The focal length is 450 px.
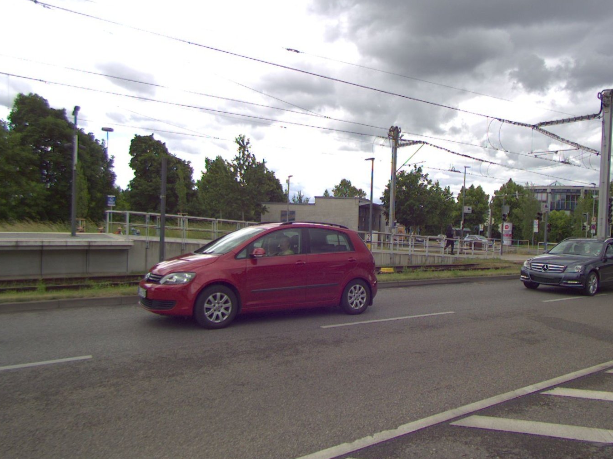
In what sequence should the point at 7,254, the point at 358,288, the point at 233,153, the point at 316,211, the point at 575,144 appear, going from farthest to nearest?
the point at 316,211 → the point at 233,153 → the point at 575,144 → the point at 7,254 → the point at 358,288

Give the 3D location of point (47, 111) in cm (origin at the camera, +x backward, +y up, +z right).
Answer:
(-3621, 896, -2037)

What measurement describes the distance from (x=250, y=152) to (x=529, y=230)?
177 ft

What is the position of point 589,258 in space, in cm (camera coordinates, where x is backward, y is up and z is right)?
(-1125, -73, 730)

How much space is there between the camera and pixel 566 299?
32.1 feet

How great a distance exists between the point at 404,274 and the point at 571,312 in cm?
480

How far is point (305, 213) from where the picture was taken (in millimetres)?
37650

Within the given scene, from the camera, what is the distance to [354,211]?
36.4 metres

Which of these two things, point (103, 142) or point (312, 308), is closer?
point (312, 308)

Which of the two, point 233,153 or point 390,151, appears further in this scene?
point 233,153

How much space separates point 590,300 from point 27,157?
1410 inches

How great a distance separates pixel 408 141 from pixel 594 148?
12.0 metres

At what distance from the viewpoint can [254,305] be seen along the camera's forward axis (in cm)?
683

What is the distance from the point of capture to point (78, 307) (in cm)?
782

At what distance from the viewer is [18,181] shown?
3211 cm

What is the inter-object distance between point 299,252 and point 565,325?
14.8 ft

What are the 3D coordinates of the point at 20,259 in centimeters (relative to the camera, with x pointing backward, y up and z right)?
(-1348, -84, -837)

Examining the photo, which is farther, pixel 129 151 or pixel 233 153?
pixel 129 151

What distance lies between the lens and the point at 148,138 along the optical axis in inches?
1741

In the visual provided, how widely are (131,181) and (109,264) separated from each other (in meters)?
27.9

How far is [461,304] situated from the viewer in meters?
8.81

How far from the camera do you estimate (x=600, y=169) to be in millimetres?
20376

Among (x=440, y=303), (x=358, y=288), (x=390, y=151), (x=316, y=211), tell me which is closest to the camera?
(x=358, y=288)
